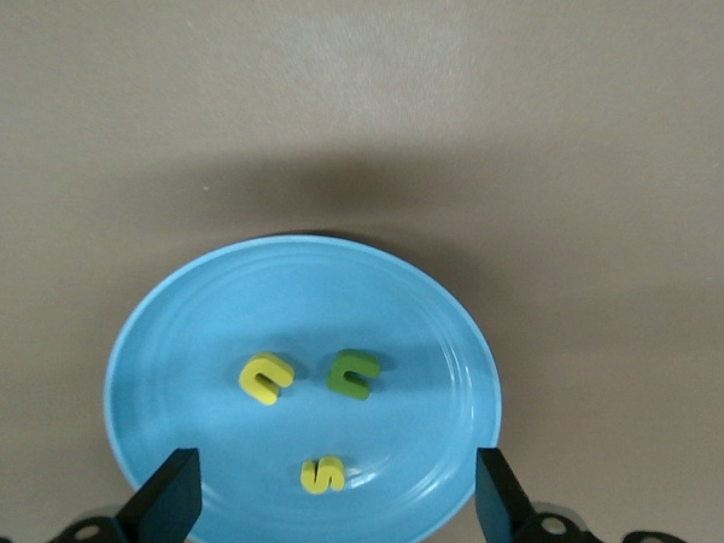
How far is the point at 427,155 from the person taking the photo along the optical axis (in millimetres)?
217

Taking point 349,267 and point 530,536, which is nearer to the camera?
point 530,536

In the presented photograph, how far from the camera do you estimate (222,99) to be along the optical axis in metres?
0.207

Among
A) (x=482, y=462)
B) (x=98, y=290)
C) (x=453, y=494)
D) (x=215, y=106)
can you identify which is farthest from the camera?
(x=453, y=494)

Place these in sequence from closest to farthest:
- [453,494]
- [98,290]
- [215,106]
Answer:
[215,106] < [98,290] < [453,494]

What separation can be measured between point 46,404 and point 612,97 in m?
0.324

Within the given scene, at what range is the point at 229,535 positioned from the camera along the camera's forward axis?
0.847 feet

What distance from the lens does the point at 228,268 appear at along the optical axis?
0.719ft

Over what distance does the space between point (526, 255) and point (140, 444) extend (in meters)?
0.219

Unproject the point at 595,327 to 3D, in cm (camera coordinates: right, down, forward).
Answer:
(12.5, 3.0, 24.6)

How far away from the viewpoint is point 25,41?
19.8cm

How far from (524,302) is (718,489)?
0.186m

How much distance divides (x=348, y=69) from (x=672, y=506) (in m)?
0.319

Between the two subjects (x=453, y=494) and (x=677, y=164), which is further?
(x=453, y=494)

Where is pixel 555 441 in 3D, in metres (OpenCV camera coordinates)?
(0.113, 0.099, 0.267)

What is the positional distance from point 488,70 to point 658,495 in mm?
271

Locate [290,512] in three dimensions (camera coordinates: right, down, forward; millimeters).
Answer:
(-41, 139, 266)

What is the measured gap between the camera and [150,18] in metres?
0.197

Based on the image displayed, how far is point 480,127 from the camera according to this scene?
0.702 ft

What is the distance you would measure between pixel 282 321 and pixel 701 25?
0.232 m

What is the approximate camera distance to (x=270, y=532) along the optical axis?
0.263 metres

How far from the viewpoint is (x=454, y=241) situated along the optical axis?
230 millimetres
